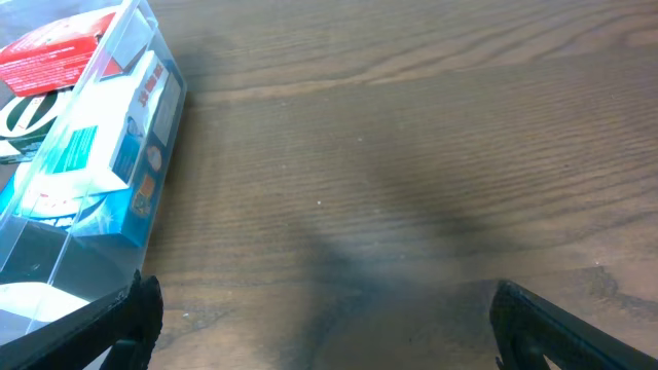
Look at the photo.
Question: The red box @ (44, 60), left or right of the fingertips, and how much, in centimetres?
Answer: 19.5 cm to the left, more or less.

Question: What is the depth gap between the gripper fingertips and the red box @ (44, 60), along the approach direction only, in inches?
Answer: 6.6 in from the fingertips.

